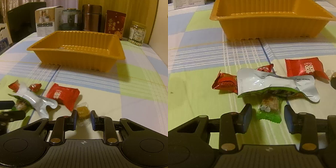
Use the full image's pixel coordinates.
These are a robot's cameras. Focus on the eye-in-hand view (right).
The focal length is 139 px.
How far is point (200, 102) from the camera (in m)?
0.168
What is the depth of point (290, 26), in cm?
27.2
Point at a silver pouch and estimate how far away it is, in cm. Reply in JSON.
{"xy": [272, 82], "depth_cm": 17.4}
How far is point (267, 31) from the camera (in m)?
0.273
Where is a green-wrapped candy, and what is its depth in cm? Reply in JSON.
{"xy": [270, 113], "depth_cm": 16.4}
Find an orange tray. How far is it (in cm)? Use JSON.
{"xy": [272, 30], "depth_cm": 27.5}
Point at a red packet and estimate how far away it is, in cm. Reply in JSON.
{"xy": [305, 68], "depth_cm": 20.6}
